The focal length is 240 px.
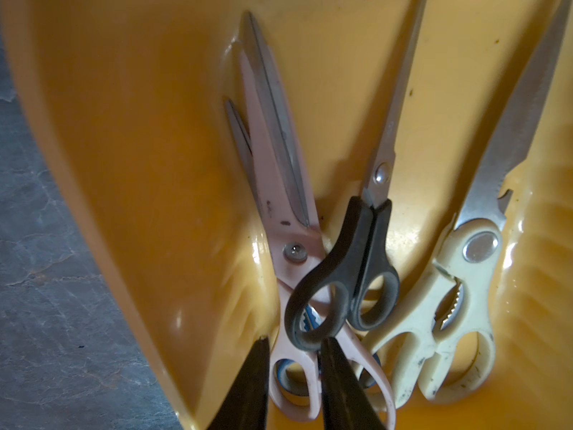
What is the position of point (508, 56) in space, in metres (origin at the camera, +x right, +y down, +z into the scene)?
(0.082, -0.055, 0.086)

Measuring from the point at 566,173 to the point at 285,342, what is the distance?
0.143 metres

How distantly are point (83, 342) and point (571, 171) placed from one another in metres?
0.291

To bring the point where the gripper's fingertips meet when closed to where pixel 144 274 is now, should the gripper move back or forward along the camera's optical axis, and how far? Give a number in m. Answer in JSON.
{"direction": "back", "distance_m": 0.026}

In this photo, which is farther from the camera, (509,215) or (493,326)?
(493,326)

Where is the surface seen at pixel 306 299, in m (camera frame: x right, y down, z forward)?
(0.008, 0.032, 0.099)

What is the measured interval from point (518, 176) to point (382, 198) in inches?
2.43

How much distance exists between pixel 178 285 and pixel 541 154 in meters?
0.148

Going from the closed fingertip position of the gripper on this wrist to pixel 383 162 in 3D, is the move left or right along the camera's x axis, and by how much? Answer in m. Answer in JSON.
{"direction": "right", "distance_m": 0.036}

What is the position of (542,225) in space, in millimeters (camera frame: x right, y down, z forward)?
(113, 4, 102)

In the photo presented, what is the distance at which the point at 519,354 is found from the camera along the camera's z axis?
4.92 inches

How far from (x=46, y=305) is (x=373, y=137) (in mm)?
226

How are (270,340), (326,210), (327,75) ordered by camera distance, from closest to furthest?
(327,75), (326,210), (270,340)

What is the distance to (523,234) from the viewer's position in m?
0.110

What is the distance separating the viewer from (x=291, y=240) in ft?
0.359

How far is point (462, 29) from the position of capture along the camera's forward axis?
0.278 feet

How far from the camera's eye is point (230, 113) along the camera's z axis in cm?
10.0

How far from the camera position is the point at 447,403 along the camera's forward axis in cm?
15.0

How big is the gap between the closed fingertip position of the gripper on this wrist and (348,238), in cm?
4.7

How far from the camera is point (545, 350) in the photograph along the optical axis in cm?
11.2

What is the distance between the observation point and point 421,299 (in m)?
0.117

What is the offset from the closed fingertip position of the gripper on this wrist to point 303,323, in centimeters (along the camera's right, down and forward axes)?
(0.4, -0.2, 1.8)

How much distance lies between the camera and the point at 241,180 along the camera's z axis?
113mm

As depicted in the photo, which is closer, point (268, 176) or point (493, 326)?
point (268, 176)

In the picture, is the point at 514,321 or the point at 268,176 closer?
the point at 268,176

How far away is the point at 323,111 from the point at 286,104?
0.62 inches

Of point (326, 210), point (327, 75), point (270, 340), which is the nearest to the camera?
point (327, 75)
